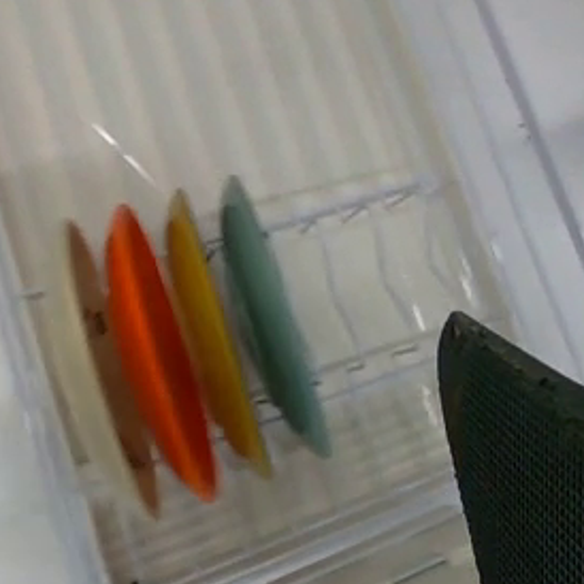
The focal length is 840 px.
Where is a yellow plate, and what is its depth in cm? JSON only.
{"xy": [197, 297], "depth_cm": 36.2}
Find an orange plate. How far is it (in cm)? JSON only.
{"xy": [146, 329], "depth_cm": 34.4}
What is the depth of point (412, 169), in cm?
57.1
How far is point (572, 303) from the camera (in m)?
0.604
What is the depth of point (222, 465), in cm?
49.1
